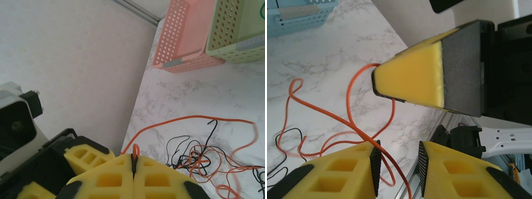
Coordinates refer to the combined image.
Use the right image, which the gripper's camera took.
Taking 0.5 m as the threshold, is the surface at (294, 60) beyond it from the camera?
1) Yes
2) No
2
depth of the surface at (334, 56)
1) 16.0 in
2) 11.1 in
1
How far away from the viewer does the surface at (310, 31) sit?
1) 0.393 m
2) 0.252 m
1
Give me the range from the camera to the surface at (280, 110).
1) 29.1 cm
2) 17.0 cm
1
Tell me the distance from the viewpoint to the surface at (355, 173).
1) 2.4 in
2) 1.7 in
1
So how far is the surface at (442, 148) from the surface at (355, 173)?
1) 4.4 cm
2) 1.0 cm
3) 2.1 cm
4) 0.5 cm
1
